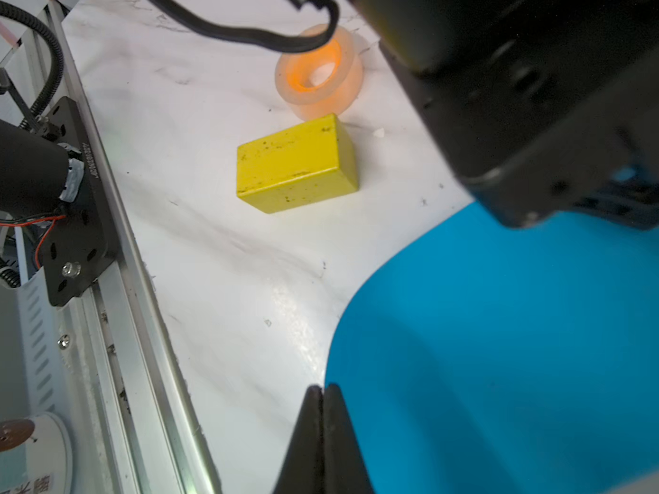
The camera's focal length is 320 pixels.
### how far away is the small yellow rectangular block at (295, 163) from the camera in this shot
0.154 m.

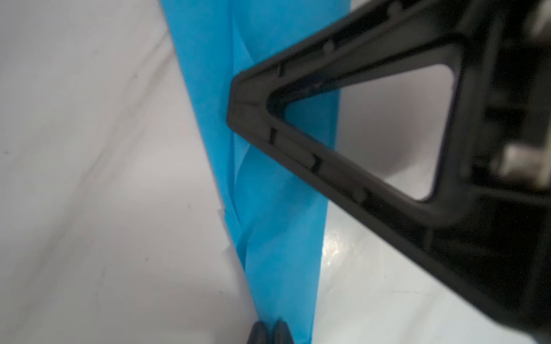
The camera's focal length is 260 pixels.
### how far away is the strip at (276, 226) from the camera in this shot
0.093 m.

